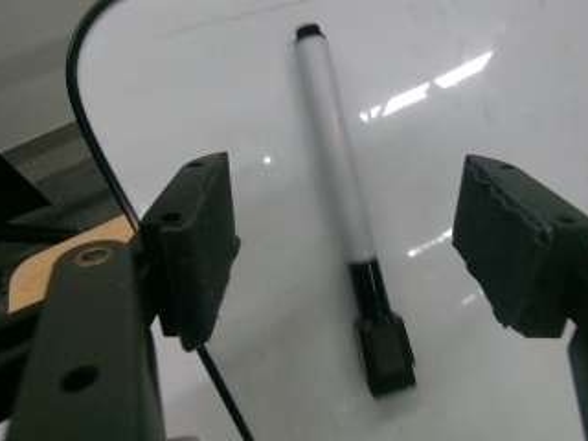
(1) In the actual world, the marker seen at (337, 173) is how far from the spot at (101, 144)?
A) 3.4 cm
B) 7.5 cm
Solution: B)
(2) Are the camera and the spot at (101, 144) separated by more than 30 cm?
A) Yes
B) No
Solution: B)
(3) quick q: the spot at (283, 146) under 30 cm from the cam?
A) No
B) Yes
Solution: B)
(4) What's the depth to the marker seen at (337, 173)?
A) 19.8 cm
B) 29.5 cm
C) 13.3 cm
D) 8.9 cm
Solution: C)
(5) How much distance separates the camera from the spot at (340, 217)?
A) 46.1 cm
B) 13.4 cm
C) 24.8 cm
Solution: B)
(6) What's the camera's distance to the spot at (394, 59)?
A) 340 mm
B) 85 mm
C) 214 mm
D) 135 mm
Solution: D)
